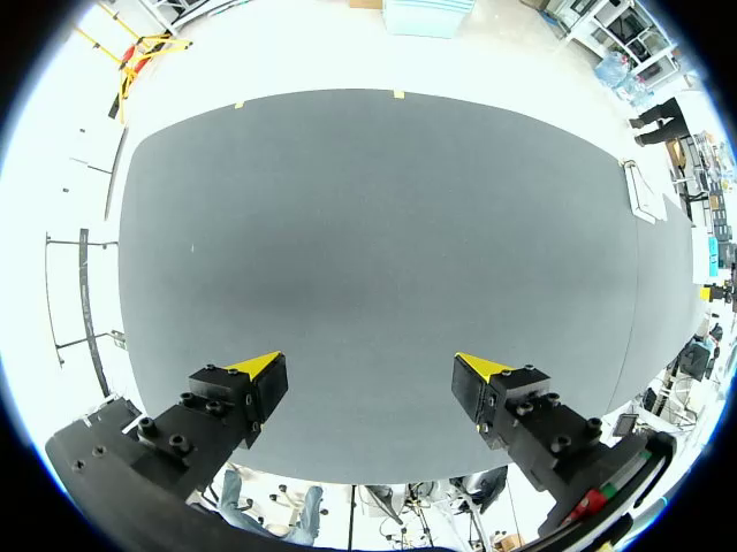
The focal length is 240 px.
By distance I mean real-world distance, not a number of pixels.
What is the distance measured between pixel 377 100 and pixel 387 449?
0.56m

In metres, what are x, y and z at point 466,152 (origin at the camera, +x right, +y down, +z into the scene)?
(0.145, -0.179, 0.308)

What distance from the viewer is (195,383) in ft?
0.20

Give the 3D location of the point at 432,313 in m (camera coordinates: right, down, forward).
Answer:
(0.086, 0.054, 0.318)

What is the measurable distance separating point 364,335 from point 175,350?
0.35m

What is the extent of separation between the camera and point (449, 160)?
0.31 meters

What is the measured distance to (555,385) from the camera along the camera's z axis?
0.32 meters

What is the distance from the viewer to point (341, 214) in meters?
0.31

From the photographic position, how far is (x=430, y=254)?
0.31 metres

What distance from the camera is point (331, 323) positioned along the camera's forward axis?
12.57 inches

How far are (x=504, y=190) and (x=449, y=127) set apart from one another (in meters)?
0.13

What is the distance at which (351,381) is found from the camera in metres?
0.32

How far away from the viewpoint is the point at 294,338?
32.1 centimetres

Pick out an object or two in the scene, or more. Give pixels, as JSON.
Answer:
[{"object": "bag", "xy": [641, 190]}]

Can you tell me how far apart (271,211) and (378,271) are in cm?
17.1
